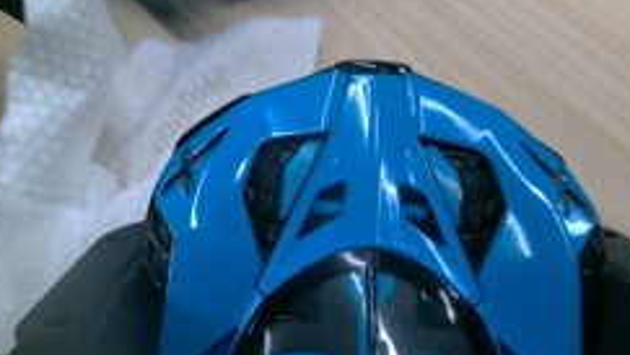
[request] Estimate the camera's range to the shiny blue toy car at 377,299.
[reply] About 6.8 centimeters
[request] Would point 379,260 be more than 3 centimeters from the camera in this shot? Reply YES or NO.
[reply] YES
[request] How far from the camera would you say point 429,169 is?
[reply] About 7.4 centimeters
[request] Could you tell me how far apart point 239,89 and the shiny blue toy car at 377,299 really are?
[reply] About 12.9 centimeters
